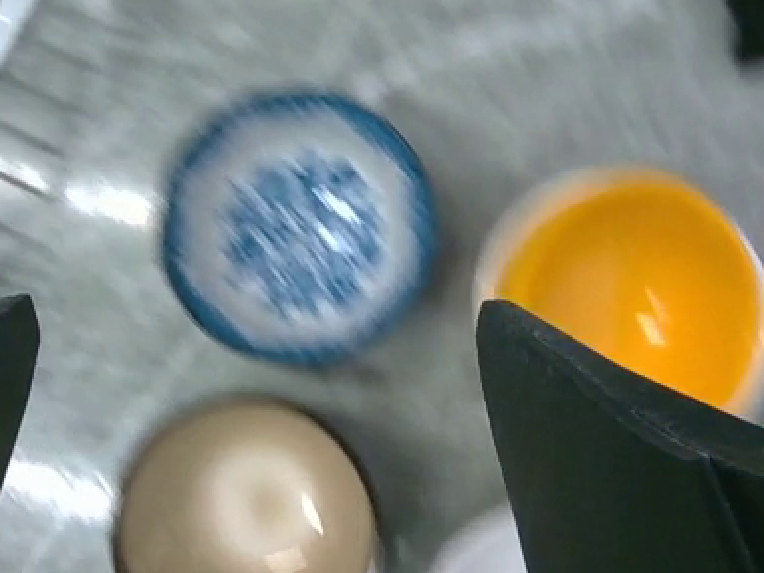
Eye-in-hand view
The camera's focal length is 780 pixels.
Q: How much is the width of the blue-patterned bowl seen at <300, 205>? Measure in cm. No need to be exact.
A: 12 cm
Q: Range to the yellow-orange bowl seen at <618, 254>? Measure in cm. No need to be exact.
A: 32 cm
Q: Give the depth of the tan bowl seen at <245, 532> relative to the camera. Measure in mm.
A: 369 mm
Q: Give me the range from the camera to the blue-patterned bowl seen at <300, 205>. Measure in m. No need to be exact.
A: 0.38 m
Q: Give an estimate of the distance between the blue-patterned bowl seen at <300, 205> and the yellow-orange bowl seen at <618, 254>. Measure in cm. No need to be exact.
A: 14 cm
